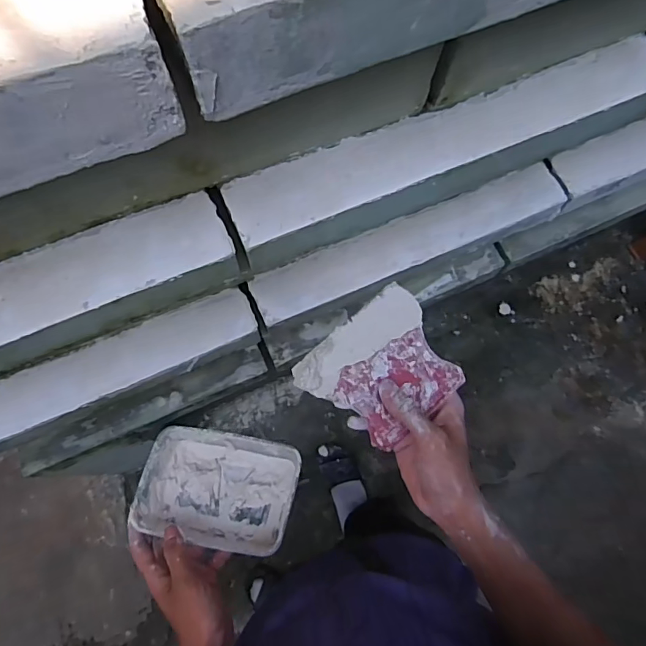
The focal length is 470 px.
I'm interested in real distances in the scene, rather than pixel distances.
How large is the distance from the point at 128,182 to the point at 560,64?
1.826 feet

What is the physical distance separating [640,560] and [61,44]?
71.78 inches

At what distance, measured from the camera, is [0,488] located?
1475 millimetres

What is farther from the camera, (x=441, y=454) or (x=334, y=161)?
(x=334, y=161)

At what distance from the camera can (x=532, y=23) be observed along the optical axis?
546 millimetres

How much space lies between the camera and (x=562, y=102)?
595 millimetres

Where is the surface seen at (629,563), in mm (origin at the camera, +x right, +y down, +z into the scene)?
(923, 724, 1421)

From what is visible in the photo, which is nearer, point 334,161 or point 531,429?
point 334,161

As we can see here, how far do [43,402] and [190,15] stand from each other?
0.70 metres

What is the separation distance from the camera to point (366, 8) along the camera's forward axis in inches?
11.62

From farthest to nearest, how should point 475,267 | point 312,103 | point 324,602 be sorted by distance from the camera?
point 475,267 → point 312,103 → point 324,602

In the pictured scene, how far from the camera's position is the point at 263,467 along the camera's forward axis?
55.3 centimetres

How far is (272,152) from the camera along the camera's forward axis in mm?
544

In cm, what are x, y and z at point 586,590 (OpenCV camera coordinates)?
(77.0, 78.3, 137.8)

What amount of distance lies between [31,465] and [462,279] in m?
1.03

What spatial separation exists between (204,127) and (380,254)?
442 millimetres

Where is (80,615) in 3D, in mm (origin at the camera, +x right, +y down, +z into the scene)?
(-703, 847, 1366)

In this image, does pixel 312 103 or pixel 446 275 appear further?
pixel 446 275

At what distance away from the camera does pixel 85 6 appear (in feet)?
0.84

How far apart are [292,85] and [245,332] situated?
1.682ft

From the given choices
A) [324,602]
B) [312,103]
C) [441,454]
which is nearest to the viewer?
[441,454]

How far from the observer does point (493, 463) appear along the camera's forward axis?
5.018 ft

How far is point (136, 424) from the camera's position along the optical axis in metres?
1.00
